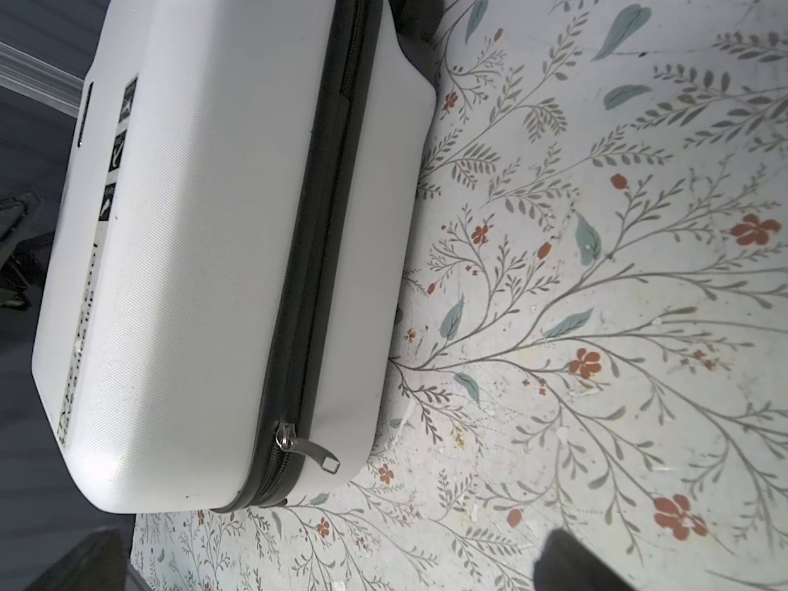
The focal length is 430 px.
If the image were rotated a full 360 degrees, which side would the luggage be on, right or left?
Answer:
Left
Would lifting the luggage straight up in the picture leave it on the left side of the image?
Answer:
Yes
